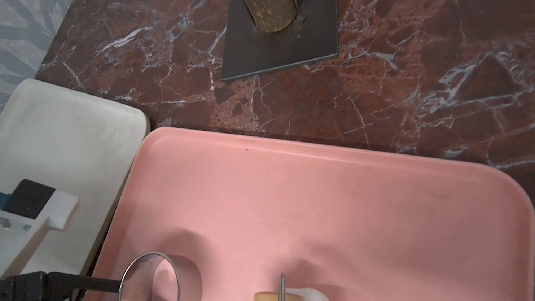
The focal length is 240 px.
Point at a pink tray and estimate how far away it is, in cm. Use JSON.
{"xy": [408, 234], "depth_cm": 19.3}
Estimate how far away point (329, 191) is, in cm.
22.3
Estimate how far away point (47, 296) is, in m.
0.196
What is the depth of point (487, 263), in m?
0.172
